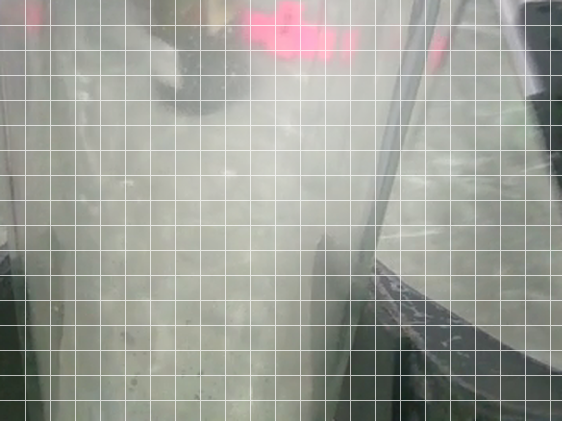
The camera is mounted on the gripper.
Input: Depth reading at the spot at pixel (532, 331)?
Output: Approximately 40.3 cm.
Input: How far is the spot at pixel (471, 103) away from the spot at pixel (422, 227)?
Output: Approximately 10.6 cm.
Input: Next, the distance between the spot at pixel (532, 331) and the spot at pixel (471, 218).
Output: Best guess: 7.6 cm.
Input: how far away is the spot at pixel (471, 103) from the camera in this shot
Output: The spot at pixel (471, 103) sits about 47.8 cm away.
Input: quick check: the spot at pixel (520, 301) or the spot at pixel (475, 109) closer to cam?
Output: The spot at pixel (520, 301) is closest.
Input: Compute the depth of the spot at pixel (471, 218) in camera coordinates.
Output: Its depth is about 43.6 cm.
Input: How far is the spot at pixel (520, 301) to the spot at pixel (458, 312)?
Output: Looks like 3.7 cm.
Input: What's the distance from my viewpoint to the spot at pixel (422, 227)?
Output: Looks like 43.2 cm.
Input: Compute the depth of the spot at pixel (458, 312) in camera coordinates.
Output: Approximately 40.8 cm.
